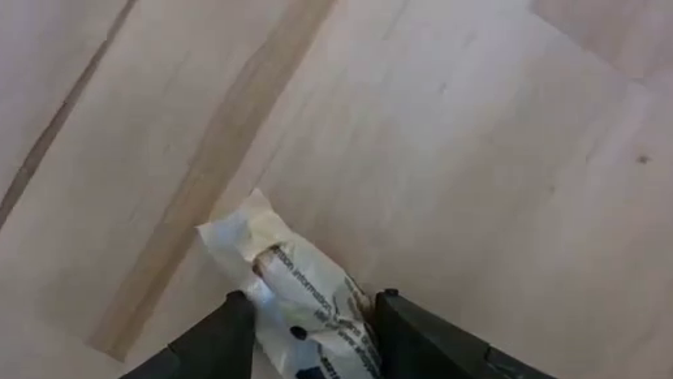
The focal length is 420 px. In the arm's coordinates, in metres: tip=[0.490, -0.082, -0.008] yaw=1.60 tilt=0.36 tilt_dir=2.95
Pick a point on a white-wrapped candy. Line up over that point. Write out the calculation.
White-wrapped candy: pixel (305, 318)
Spot straight below the gripper: (316, 311)
Offset right in the picture ≈ -0.004 m
Offset up in the picture ≈ 0.001 m
Picture right, in the arm's axes = (cos(yaw), sin(yaw)) = (cos(1.60), sin(1.60)) = (-0.029, 1.000)
Picture up, in the arm's axes = (-sin(yaw), cos(yaw)) = (-1.000, -0.029)
Move = offset right × picture right + offset up × picture up = -0.004 × (-0.029, 1.000) + 0.001 × (-1.000, -0.029) = (-0.001, -0.004) m
New position = tip + move = (0.490, -0.082) + (-0.001, -0.004) = (0.489, -0.086) m
Length of the move = √((-0.001)² + (-0.004)²) = 0.004 m
Lined up already (within 0.02 m)? 0.004 < 0.02, so yes
